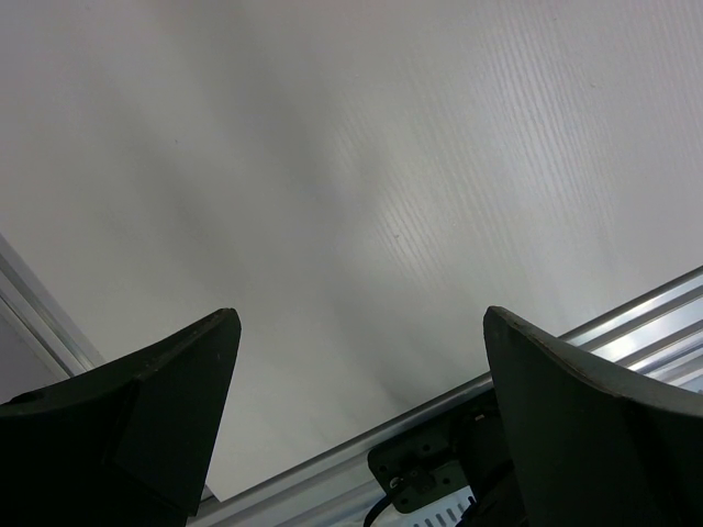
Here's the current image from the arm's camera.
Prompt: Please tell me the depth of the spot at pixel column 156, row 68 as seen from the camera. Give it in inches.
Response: 10.3

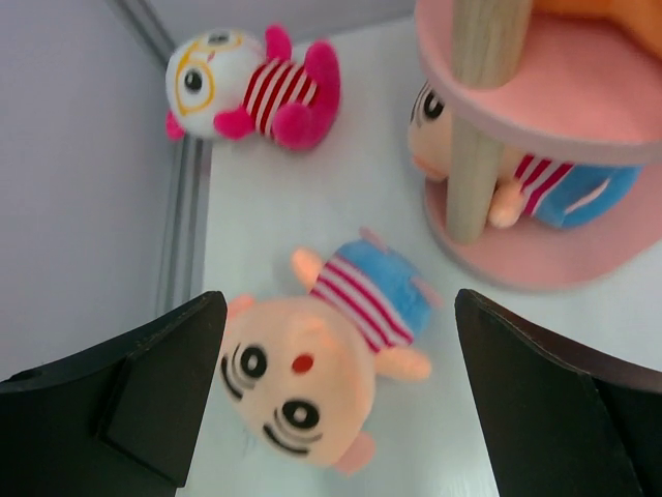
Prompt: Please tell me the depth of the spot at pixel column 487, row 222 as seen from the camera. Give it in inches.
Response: 12.7

